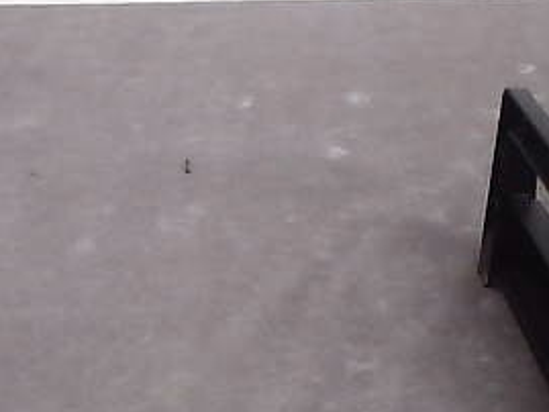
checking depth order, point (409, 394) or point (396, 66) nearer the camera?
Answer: point (409, 394)
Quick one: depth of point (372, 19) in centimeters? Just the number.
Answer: 67.5
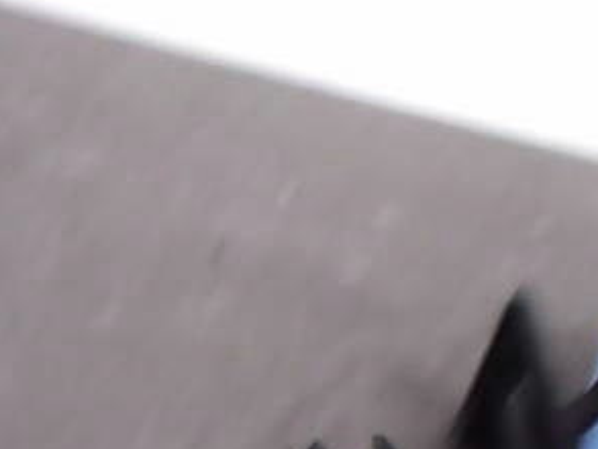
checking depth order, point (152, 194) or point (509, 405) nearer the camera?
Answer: point (509, 405)
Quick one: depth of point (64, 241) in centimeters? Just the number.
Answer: 48.9
